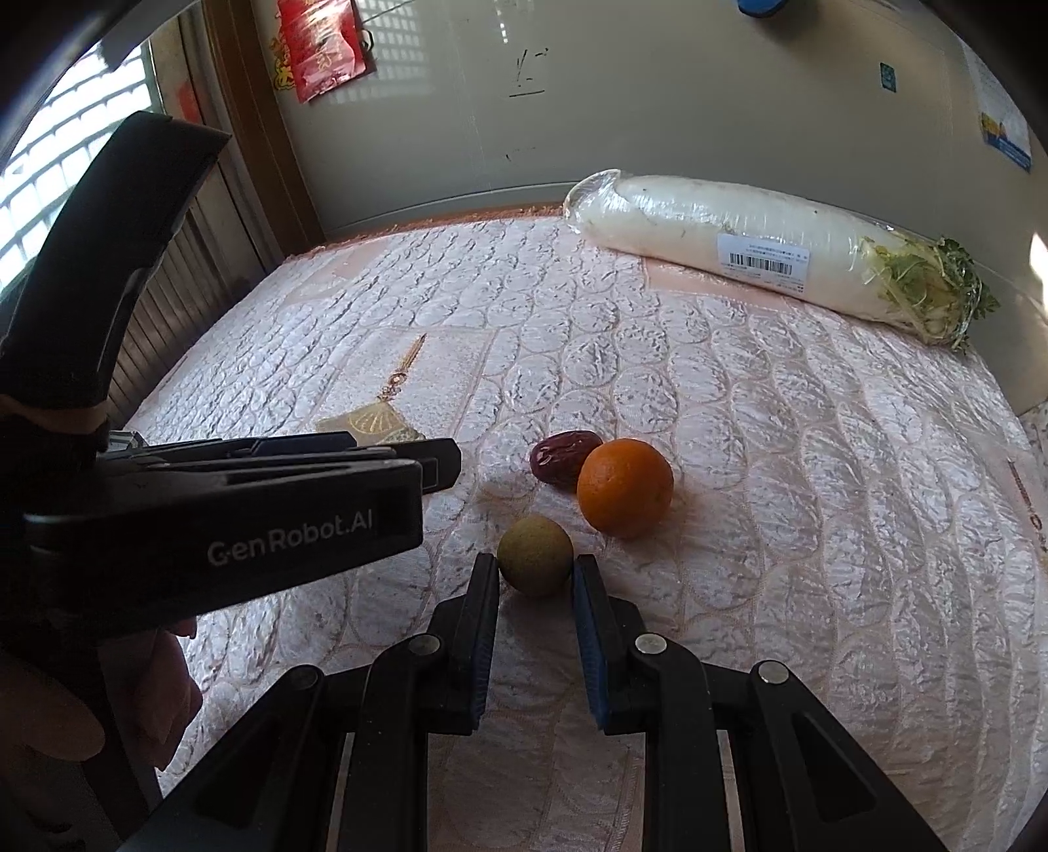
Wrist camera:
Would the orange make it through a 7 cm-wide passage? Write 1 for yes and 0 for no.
1
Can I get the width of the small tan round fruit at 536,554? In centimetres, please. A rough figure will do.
roughly 2 cm
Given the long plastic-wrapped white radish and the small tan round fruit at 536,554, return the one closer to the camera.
the small tan round fruit
